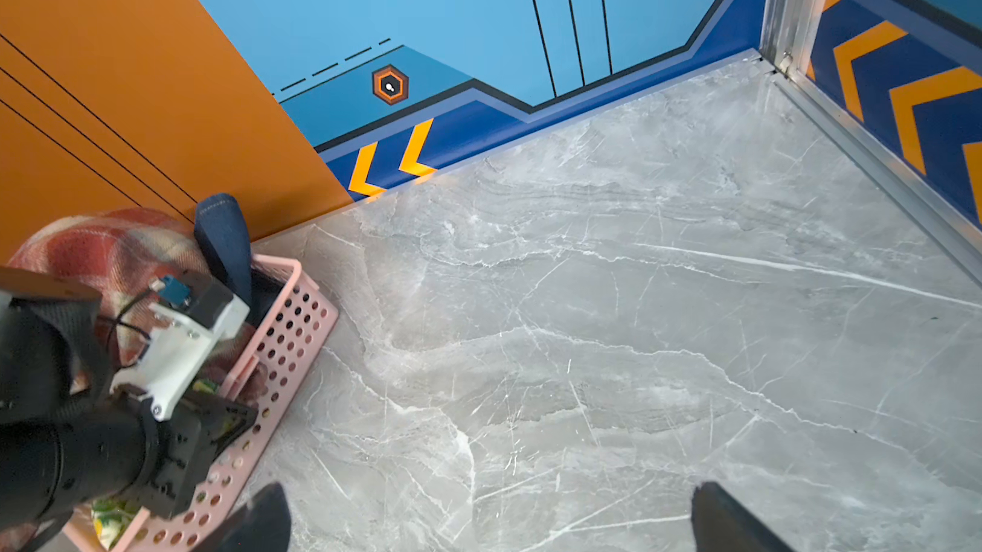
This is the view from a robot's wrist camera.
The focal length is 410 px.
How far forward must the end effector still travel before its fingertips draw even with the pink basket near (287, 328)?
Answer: 11.1 in.
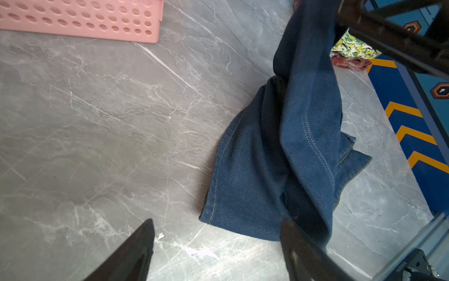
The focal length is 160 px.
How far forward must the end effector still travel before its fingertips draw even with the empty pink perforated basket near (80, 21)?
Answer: 7.6 in.
